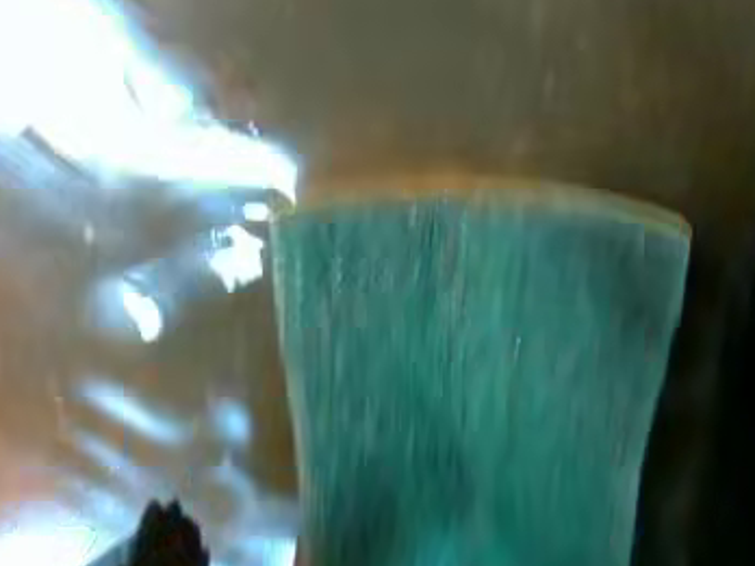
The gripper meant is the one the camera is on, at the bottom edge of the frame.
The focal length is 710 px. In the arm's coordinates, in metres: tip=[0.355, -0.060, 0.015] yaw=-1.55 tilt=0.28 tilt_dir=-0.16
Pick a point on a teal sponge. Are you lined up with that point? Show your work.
Teal sponge: at (471, 432)
Going straight down, the gripper lands at: (466, 531)
Error right in the image ≈ 0.000 m
Error up in the image ≈ 0.015 m
Image right, in the arm's axes = (cos(yaw), sin(yaw)) = (cos(-1.55), sin(-1.55)) = (0.021, -1.000)
Image up, in the arm's axes = (-sin(yaw), cos(yaw)) = (1.000, 0.021)
Move = error right × image right + error up × image up = 0.000 × (0.021, -1.000) + 0.015 × (1.000, 0.021) = (0.015, 0.000) m
Target = tip + move = (0.355, -0.060) + (0.015, 0.000) = (0.370, -0.060) m
Length of the move = √(0.015² + 0.000²) = 0.015 m
Lined up (within 0.02 m)? 0.015 < 0.02, so yes
